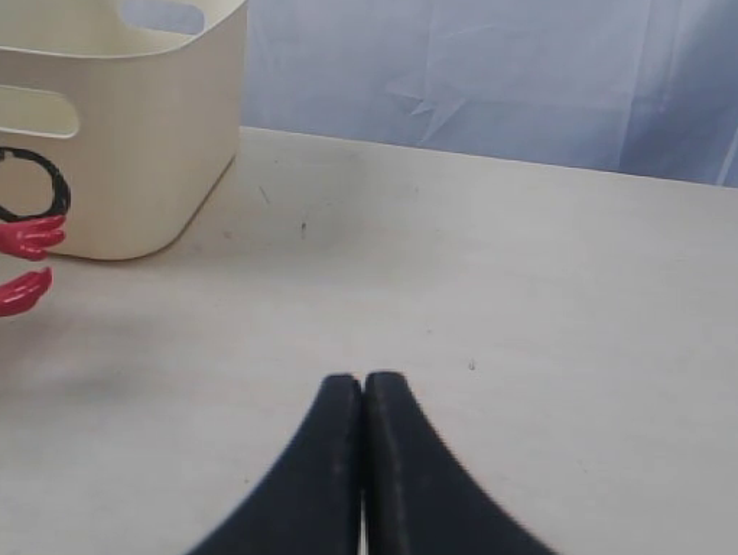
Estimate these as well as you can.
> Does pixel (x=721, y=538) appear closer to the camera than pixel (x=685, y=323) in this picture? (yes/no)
yes
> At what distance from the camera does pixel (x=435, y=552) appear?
The camera is 0.069 m from pixel (x=435, y=552).
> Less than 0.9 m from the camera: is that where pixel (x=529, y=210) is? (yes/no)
yes
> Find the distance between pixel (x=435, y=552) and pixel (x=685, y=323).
About 0.466 m.
